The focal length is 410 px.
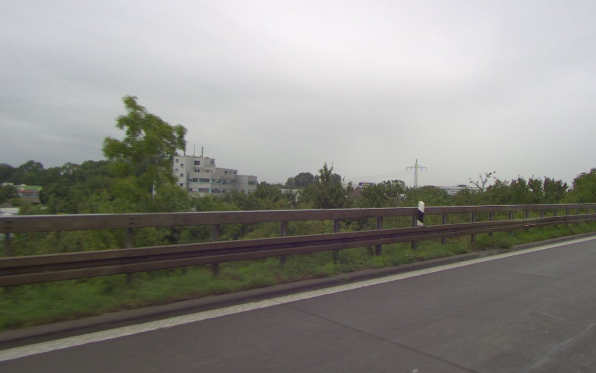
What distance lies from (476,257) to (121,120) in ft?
28.5

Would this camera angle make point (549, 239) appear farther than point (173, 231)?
Yes

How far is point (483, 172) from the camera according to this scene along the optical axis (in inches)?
1136

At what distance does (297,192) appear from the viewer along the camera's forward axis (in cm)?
3620

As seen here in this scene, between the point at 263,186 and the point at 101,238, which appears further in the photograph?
the point at 263,186

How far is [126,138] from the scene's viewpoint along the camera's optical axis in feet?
32.3

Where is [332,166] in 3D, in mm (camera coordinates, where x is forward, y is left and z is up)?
(19130, -1618, 900)

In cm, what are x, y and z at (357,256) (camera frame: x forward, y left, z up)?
(808, -119, -134)

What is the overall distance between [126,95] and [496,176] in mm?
24483

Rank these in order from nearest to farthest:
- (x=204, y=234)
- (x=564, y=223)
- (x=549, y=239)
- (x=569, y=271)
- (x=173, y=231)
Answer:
(x=569, y=271)
(x=173, y=231)
(x=204, y=234)
(x=549, y=239)
(x=564, y=223)

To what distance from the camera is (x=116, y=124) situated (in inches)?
373

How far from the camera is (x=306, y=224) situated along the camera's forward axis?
12036 millimetres

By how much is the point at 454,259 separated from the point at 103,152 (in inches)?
328

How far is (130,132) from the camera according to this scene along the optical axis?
364 inches

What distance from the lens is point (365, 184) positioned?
42.6 meters

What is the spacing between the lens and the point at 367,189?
4269cm

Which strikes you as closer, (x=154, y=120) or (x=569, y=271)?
(x=569, y=271)

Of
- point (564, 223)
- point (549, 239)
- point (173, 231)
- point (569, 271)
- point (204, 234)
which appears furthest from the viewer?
point (564, 223)

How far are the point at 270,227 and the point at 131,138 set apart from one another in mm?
4594

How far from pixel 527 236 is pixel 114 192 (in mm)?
11826

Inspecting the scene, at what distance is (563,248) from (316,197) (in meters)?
9.92

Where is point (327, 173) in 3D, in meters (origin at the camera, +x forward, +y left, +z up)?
(19.20, -1.38, 0.56)

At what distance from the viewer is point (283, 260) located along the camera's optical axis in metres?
11.3
